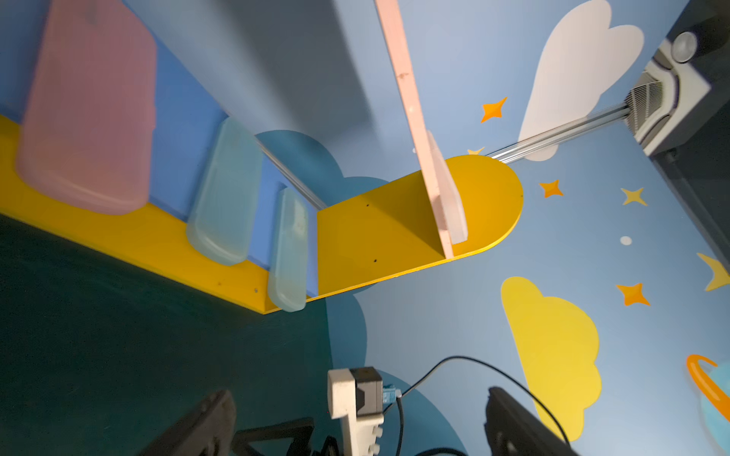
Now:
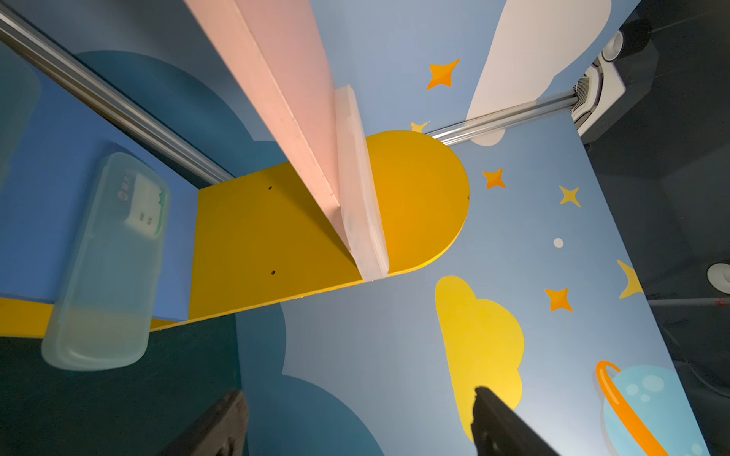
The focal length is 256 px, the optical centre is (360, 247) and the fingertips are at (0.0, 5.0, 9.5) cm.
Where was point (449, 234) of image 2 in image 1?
[510, 221]
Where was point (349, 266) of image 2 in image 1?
[433, 252]
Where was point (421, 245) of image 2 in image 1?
[488, 230]
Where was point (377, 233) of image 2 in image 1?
[461, 210]
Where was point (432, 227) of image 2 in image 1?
[495, 217]
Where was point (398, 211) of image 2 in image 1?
[467, 210]
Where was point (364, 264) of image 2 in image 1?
[453, 228]
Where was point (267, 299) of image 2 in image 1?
[373, 278]
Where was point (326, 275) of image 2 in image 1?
[415, 258]
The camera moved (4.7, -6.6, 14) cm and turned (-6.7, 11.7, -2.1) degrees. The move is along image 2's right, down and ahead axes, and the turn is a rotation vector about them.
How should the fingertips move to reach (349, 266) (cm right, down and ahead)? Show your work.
Match in image 1: (433, 252)
Lens distortion: small
Without the rotation = (433, 252) rotated by (6.7, -11.7, 2.1) degrees = (379, 224)
Shift in y = 224 − 266 = -42 px
Pixels from centre = 224 − 247 = -23 px
Depth = (focal length × move down − pixels from centre × move ahead) ÷ shift = (256 × (-6.6) − (-23) × 14) ÷ (-42) = (-1689.6 − (-322)) ÷ (-42) = -1367.6 ÷ (-42) = 32.6 cm
Right of the camera ≈ -1.3 cm
Down from the camera ≈ 2.3 cm
Offset = (right, down, depth) − fingertips = (-1.3, 2.3, 32.6) − (0.0, 5.0, 9.5) = (-1.3, -2.7, 23.1) cm
Between the fingers? no
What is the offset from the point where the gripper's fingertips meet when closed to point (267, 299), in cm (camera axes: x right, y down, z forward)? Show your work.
Match in image 1: (373, 278)
Lens distortion: small
Without the rotation = (373, 278) rotated by (6.7, -11.7, 2.1) degrees = (320, 247)
Shift in x = 320 − 267 = 53 px
Pixels from centre = 320 − 360 = -40 px
Depth = (focal length × move right − pixels from centre × move ahead) ÷ shift = (256 × 4.7 − (-40) × 14) ÷ 53 = (1203.2 − (-560)) ÷ 53 = 1763.2 ÷ 53 = 33.3 cm
Right of the camera ≈ -12.0 cm
Down from the camera ≈ 6.3 cm
Offset = (right, down, depth) − fingertips = (-12.0, 6.3, 33.3) − (0.0, 5.0, 9.5) = (-12.0, 1.3, 23.8) cm
Between the fingers? no
